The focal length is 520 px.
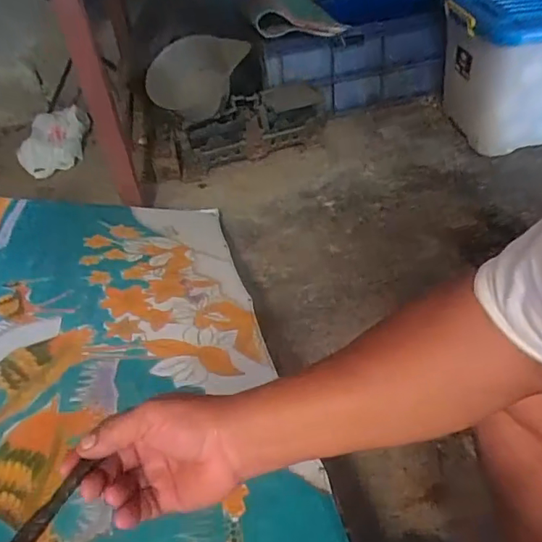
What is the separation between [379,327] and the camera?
40.3cm

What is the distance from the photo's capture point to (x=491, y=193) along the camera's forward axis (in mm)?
1356

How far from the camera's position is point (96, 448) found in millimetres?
401

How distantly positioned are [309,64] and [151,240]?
767 mm

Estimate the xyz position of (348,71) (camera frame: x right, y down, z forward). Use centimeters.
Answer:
(23.5, -60.8, 158.8)

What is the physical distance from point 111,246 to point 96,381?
41.9 centimetres

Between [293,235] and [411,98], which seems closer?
[293,235]

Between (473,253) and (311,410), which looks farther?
(473,253)

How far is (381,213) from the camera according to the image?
131.3cm

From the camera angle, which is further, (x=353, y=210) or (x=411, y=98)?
(x=411, y=98)

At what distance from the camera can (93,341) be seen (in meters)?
0.824

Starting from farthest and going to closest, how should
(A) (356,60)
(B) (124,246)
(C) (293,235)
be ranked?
(A) (356,60)
(C) (293,235)
(B) (124,246)

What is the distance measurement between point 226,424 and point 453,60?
52.82 inches

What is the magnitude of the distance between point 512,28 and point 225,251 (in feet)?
2.857

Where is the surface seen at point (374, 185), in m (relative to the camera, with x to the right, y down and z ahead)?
(0.285, -0.235, 1.440)

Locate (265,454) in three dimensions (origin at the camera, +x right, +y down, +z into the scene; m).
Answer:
(-0.004, 0.138, 0.393)

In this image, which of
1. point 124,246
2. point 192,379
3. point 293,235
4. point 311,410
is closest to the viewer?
point 311,410

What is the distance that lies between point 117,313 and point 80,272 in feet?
0.506

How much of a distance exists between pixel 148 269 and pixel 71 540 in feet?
1.900

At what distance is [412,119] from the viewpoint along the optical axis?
1610 millimetres

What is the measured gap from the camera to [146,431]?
1.304ft

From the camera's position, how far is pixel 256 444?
15.43 inches

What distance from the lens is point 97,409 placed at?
70.8cm
